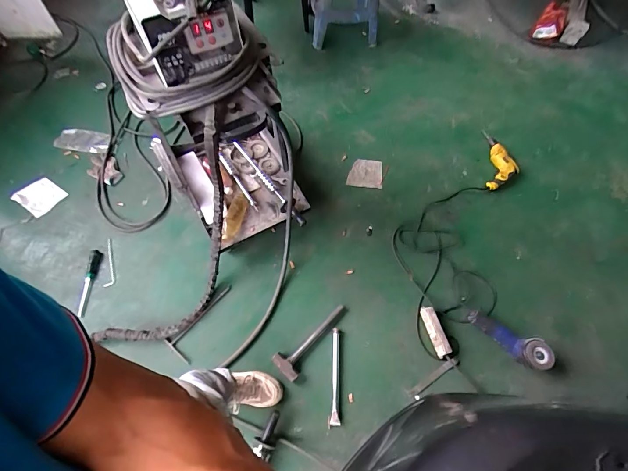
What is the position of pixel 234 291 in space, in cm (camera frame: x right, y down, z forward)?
(-31.8, 22.3, 138.7)

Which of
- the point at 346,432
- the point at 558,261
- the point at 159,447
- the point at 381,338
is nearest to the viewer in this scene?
the point at 159,447

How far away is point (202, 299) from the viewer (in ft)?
4.341

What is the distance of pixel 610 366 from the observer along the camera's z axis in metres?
1.329

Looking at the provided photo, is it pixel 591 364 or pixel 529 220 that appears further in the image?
pixel 529 220

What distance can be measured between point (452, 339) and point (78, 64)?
9.047ft

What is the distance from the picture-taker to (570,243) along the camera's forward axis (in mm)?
1503

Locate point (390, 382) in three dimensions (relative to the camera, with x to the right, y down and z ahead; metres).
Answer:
(0.275, 0.530, 1.257)

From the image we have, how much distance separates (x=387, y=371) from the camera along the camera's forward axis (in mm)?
1273

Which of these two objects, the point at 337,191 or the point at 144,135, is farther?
the point at 144,135

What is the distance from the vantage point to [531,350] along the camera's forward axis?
1.237 metres

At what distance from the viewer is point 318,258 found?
146.7cm

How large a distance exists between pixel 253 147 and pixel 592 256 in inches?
62.02

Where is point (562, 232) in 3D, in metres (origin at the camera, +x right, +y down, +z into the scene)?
(1.085, -0.012, 1.518)

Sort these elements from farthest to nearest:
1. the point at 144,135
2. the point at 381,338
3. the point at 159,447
the point at 144,135 → the point at 381,338 → the point at 159,447

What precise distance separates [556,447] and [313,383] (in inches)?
35.32

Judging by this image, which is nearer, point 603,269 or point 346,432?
point 346,432

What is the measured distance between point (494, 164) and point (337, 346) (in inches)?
43.88

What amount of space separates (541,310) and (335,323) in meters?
0.832

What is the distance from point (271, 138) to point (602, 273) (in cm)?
153.4

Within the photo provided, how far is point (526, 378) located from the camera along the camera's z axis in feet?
4.193

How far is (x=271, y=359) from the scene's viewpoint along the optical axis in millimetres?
1268

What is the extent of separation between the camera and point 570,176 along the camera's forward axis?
1585 mm
